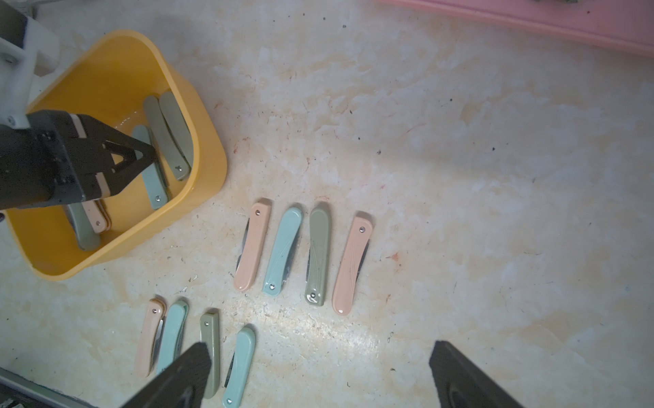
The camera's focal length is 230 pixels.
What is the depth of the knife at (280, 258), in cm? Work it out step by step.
True size ≈ 9.7 cm
Edge pixels: (271, 295), (294, 207)
Apparent size = √((294 − 271)² + (295 − 207)²) = 91 px
Distance from the camera = focal length × true size ÷ apparent size = 230 × 9.7 ÷ 91 = 24.5 cm
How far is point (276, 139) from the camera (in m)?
0.257
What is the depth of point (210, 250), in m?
0.279
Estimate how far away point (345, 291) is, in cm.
24.3
